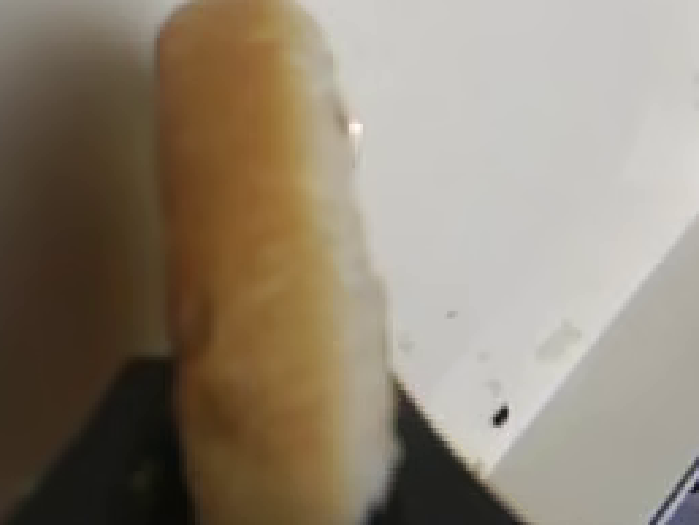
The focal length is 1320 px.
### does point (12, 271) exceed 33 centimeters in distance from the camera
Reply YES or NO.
NO

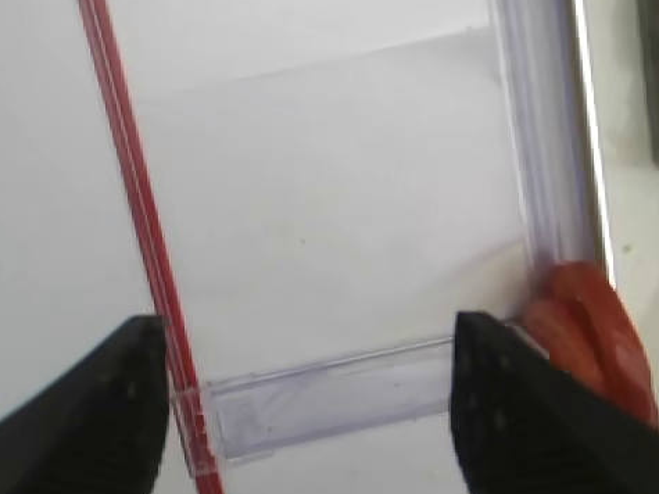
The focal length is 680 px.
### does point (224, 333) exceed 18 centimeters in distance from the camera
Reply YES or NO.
YES

